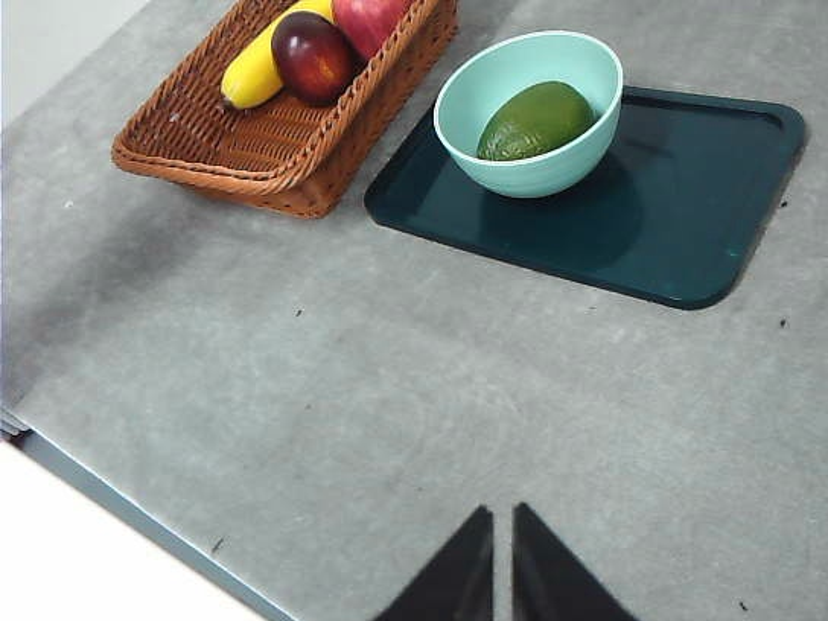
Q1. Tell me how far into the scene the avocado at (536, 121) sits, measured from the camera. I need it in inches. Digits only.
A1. 16.6

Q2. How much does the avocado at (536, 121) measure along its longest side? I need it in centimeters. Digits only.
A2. 7.4

